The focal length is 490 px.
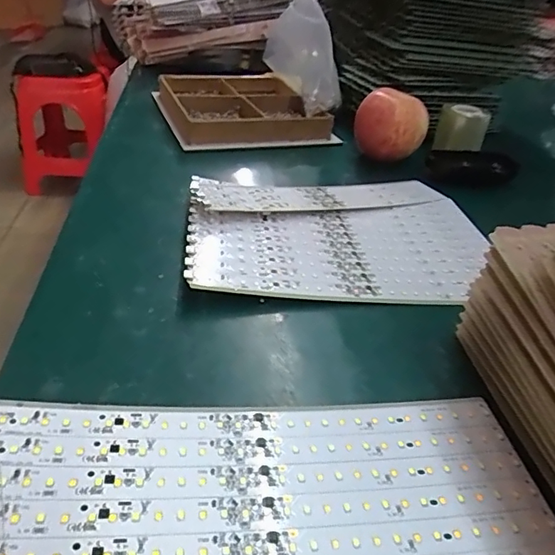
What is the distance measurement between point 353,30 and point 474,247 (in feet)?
1.70

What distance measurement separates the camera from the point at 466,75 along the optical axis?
2.335 ft

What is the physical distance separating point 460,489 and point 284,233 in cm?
25.7

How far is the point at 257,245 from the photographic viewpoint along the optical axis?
1.388 feet

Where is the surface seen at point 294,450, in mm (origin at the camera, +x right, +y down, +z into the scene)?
(9, 94, 268)

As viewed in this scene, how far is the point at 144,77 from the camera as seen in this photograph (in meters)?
0.90

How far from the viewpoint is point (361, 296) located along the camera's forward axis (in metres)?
0.39

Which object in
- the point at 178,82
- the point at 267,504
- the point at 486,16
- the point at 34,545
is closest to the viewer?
the point at 34,545

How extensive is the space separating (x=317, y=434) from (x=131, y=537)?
10.9 cm

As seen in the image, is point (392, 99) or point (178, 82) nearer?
point (392, 99)

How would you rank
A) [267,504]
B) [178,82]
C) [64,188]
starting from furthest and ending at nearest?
1. [64,188]
2. [178,82]
3. [267,504]

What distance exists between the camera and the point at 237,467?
0.833 ft

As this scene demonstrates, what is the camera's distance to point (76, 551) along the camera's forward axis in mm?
208

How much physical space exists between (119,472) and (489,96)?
72.4 cm

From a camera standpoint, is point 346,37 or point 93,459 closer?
point 93,459

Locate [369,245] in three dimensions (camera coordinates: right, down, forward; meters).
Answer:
(0.085, -0.030, 0.454)

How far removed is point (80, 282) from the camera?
0.37m

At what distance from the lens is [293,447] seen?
10.59 inches

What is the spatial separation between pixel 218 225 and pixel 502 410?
265 mm

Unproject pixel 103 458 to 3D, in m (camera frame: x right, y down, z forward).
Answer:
(-0.087, 0.090, 0.246)

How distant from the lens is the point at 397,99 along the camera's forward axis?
0.59 metres

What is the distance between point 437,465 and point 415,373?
0.07 meters

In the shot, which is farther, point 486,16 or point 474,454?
point 486,16
